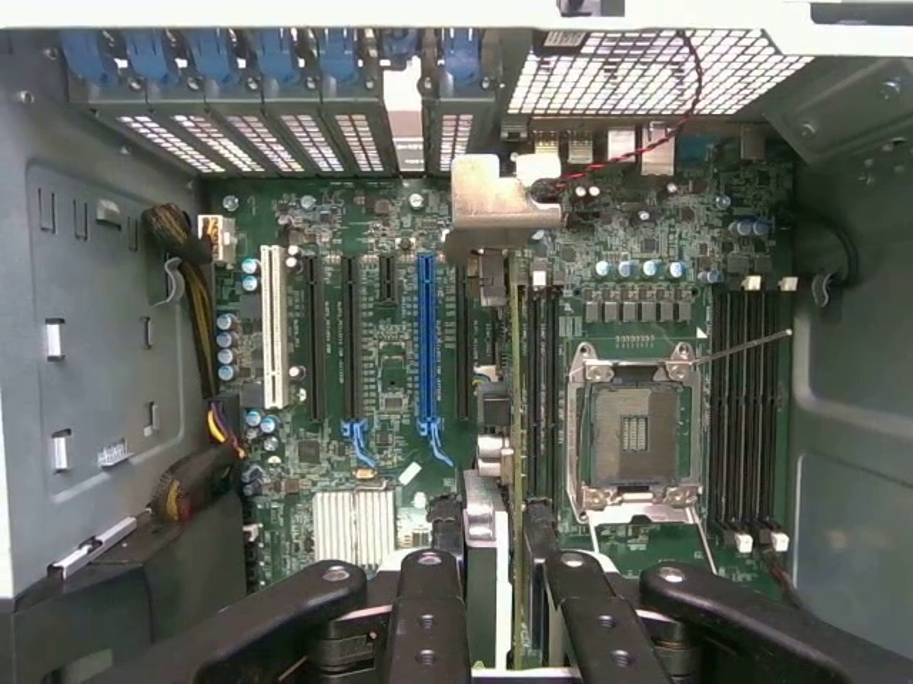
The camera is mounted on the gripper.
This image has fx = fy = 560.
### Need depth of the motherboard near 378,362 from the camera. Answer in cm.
Maybe 30.9 centimetres.

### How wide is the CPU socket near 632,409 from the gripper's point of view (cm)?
About 7.8 centimetres across.

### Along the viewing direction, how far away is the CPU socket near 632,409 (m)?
That's 0.313 metres.

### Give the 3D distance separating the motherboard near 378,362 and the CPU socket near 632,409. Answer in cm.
~14.3 centimetres

